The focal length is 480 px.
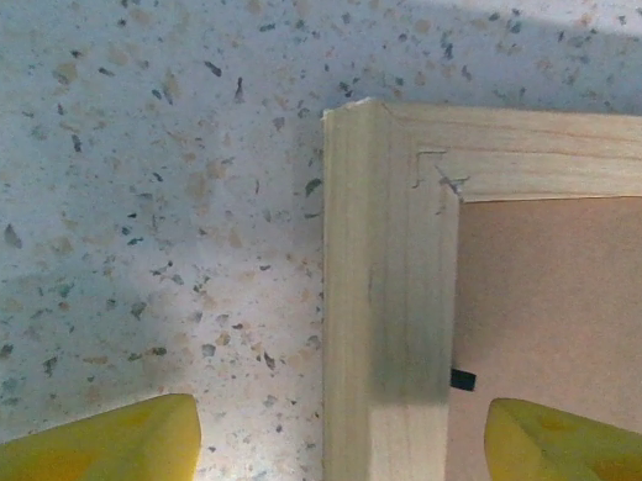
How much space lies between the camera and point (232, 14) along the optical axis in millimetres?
95

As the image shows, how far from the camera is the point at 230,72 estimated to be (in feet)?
0.32

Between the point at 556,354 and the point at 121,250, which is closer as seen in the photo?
the point at 121,250

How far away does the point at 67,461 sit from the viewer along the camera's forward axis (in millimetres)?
72

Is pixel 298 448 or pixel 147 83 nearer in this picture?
pixel 147 83

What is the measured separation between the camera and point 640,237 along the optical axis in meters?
0.14

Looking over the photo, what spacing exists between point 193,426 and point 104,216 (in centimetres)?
4.3

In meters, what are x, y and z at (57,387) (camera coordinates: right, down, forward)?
(-0.052, 0.029, 0.094)

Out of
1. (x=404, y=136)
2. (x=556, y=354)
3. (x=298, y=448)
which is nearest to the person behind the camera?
(x=404, y=136)

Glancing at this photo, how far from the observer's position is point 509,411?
0.08 m

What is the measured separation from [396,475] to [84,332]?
0.07 meters

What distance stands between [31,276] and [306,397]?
6.3cm

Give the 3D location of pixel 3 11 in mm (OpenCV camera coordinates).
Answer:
(-54, -39, 82)

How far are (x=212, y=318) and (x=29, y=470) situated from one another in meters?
0.04

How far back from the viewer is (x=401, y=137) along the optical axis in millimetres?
86

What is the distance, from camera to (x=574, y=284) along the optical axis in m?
0.13

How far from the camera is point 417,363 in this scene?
3.68 inches

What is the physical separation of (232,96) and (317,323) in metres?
0.05

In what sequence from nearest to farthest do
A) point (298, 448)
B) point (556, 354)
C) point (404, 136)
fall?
point (404, 136) → point (298, 448) → point (556, 354)

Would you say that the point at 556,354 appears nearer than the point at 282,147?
No

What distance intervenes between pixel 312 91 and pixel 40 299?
0.07 meters

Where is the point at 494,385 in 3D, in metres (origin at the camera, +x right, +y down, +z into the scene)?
(0.047, 0.039, 0.129)

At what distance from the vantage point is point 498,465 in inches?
3.38
